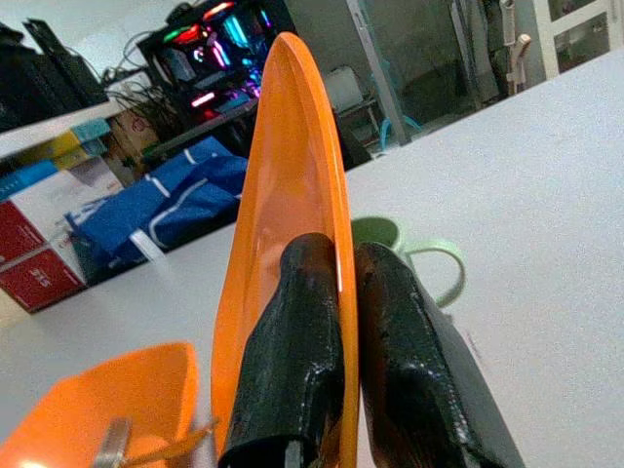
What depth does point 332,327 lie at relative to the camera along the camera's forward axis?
64mm

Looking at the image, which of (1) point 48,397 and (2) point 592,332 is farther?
(1) point 48,397

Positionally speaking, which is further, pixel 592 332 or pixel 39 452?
pixel 39 452

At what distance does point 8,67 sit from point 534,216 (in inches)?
42.46

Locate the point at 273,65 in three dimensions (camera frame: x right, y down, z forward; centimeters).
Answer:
(-1.6, -6.9, 16.3)

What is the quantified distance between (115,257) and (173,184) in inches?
8.07

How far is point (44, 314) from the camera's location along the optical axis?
738mm

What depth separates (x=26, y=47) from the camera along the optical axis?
0.971 m

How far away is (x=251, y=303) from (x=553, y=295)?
0.203 metres

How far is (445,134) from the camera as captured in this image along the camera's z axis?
2.018ft

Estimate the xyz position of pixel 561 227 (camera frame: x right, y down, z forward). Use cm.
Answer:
(20.1, -0.3, 31.6)

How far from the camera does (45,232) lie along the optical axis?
75.4 cm

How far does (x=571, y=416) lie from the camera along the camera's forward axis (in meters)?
0.198

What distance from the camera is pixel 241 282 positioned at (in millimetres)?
229

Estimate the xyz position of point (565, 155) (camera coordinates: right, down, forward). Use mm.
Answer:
(261, -78, 402)

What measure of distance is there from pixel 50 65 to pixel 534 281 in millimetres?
1139

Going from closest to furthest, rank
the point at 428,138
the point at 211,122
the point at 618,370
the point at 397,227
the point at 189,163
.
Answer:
the point at 618,370 → the point at 397,227 → the point at 428,138 → the point at 189,163 → the point at 211,122

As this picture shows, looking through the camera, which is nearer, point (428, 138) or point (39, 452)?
point (39, 452)

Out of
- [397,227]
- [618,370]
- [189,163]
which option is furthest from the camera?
[189,163]

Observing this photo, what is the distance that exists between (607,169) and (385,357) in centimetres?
39.5

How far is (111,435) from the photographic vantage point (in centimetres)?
31.4

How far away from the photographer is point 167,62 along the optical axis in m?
1.150

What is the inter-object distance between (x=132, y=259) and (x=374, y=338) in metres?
0.774
